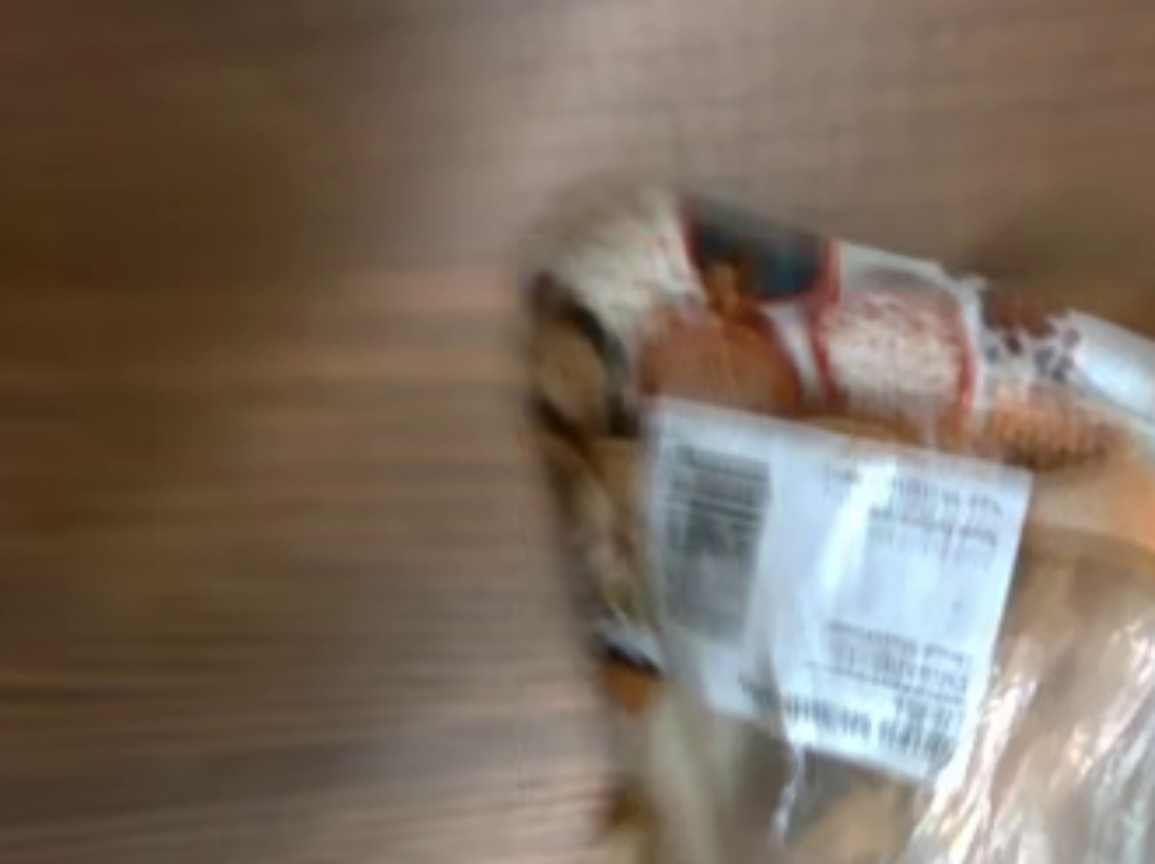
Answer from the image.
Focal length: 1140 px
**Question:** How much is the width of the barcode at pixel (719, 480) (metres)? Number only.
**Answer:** 0.014

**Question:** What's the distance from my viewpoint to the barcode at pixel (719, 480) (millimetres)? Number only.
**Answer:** 173

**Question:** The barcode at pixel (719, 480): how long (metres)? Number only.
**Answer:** 0.028

